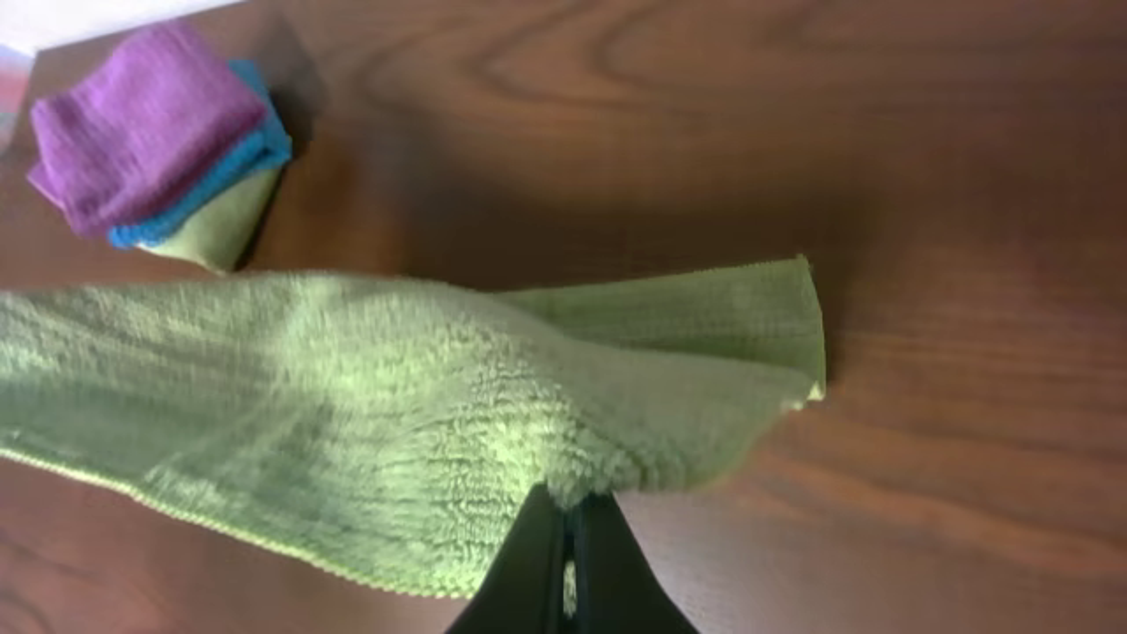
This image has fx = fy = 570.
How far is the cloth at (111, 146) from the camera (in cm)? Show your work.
True span ≈ 15.7 cm
Opposite edges: (51, 199), (216, 56)
Span in the image = √((216 - 51)² + (199 - 56)²) = 218 px
Depth = focal length × true span / span in the image = 570 × 15.7 / 218 = 41.1 cm
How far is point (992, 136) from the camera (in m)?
0.248
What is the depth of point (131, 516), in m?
0.466
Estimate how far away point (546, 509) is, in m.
0.080
